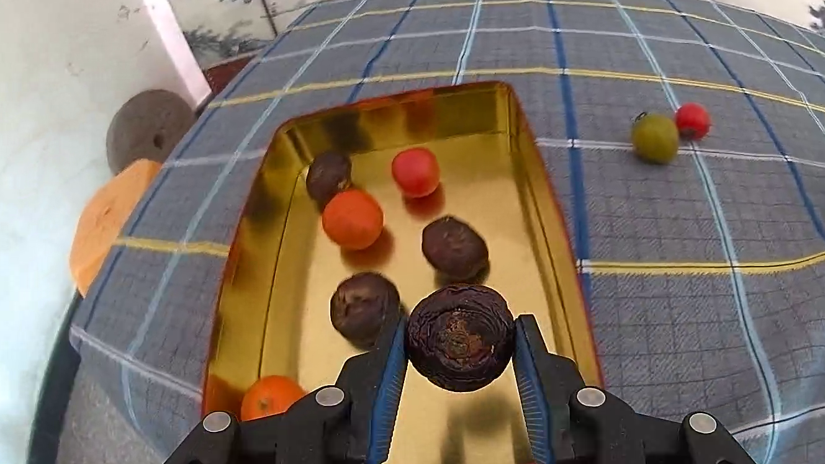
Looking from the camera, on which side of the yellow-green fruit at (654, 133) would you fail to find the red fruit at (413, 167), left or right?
right
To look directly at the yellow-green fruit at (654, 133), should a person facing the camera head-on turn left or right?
left
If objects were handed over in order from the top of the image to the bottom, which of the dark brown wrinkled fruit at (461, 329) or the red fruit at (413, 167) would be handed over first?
the red fruit
